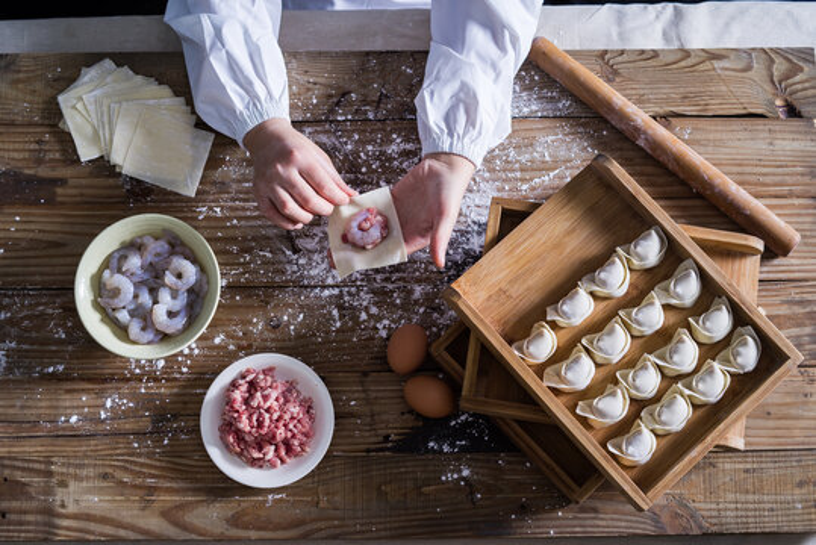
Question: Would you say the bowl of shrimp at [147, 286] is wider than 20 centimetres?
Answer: No

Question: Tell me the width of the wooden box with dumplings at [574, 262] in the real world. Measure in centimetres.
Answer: Roughly 23.2 centimetres

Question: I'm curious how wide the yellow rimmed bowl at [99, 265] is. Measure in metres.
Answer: Roughly 0.161 metres

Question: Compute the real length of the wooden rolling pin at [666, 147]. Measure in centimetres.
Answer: Roughly 37.7 centimetres

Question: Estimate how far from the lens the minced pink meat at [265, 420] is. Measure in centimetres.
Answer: Roughly 112.5 centimetres

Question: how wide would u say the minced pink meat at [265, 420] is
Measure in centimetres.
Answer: Roughly 10.6 centimetres

